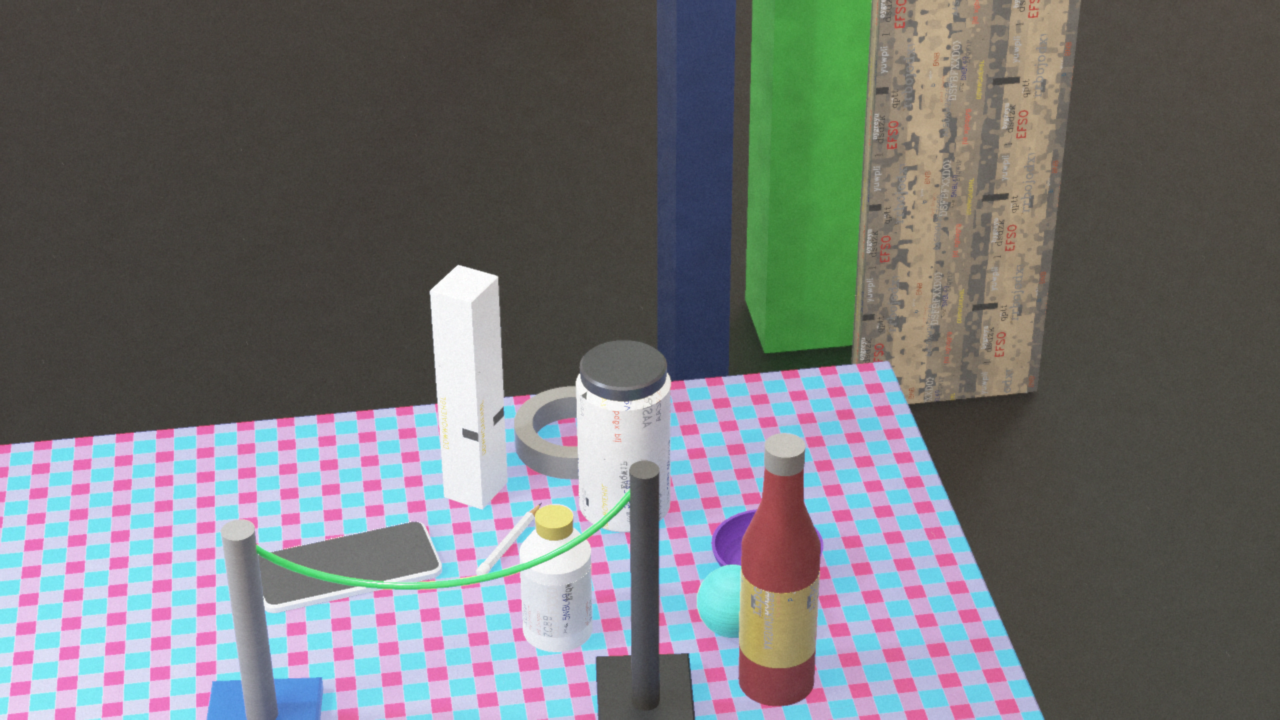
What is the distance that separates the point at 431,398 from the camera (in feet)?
11.79

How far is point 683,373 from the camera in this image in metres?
3.38

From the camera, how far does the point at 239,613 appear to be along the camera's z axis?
1.70m

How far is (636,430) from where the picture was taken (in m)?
1.91

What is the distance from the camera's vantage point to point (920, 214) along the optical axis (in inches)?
132.90

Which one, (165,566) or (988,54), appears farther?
(988,54)

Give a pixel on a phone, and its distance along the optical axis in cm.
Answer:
(349, 559), 193.9 cm

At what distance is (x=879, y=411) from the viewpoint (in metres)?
2.12

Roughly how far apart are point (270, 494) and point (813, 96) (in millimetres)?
1606

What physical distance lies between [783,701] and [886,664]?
0.319ft

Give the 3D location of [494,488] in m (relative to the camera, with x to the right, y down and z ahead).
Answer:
(-0.127, 0.112, 2.017)

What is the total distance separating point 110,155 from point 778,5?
1474 millimetres

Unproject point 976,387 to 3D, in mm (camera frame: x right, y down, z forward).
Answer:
(519, 42, 3571)

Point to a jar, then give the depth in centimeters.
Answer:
[621,425], 190.8 centimeters

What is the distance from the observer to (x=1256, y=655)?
3096 mm

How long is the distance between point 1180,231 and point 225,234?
1648 mm

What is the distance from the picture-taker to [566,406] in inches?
83.03

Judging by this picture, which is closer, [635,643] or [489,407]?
[635,643]
